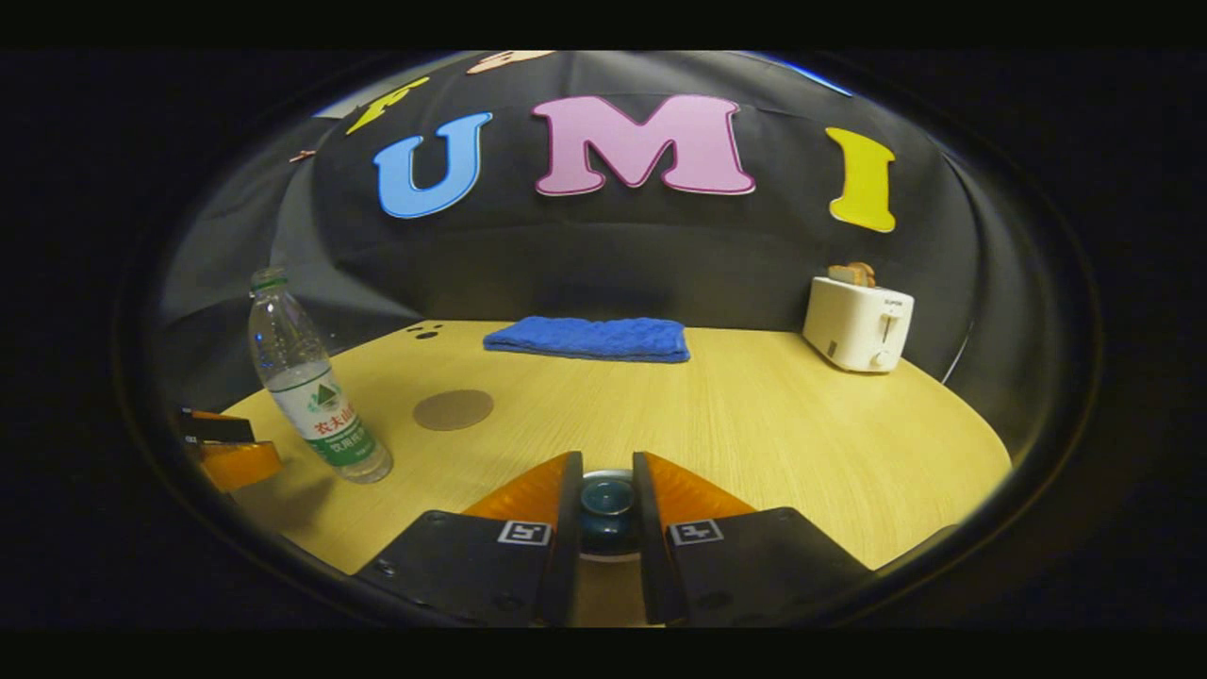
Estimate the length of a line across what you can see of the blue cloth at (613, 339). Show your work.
Real size ≈ 37.1 cm
Edges: (485, 338), (686, 340)
Size in pixels = √((686 - 485)² + (340 - 338)²) = 201 px
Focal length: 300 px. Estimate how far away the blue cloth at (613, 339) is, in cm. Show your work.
Distance = focal length · real size / size in pixels = 300 · 37.1 / 201 = 55.4 cm
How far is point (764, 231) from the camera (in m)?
0.47
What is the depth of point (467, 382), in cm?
41.4
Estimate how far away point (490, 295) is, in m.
0.65
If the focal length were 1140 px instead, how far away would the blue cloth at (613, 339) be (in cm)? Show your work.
Distance = focal length · real size / size in pixels = 1140 · 37.1 / 201 = 210.4 cm
